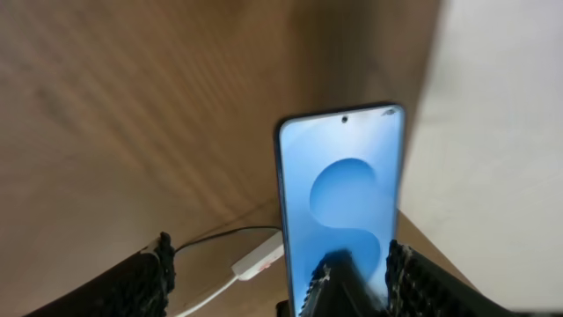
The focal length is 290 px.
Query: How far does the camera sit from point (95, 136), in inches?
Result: 7.7
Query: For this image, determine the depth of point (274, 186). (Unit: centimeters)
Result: 38.9
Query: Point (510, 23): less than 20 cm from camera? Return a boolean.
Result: False
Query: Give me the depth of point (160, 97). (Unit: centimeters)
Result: 20.4
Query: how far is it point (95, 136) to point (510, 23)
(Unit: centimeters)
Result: 37.0
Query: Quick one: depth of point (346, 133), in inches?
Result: 6.1
